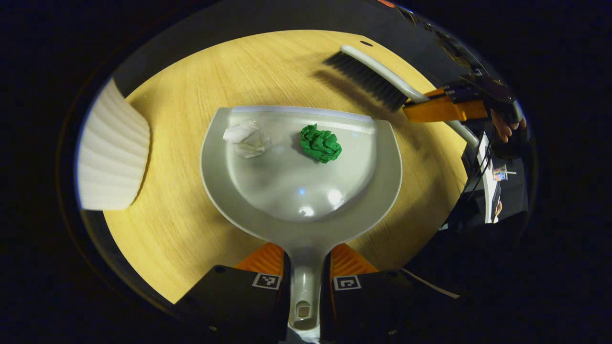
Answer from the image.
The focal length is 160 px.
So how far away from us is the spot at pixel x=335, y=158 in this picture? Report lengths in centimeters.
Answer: 15.9 centimeters
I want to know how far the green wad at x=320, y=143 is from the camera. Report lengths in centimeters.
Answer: 14.9 centimeters
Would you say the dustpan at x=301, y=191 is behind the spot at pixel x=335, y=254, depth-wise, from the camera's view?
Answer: yep
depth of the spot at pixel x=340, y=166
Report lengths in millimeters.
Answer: 163 millimeters
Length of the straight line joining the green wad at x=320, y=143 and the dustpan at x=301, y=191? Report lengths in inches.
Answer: 2.3 inches
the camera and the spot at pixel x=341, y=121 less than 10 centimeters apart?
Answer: nope
